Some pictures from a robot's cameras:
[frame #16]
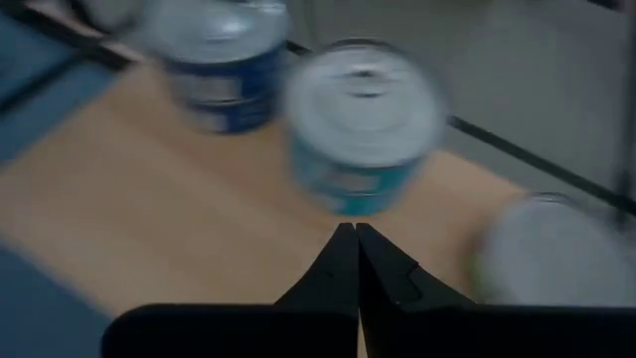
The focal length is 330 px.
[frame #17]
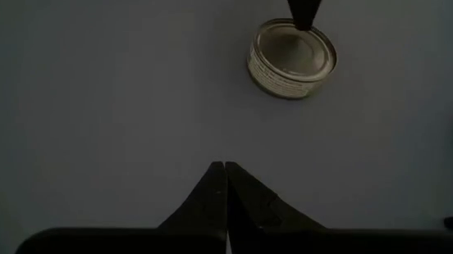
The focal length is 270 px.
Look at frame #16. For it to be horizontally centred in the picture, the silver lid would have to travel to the right.
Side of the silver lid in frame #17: right.
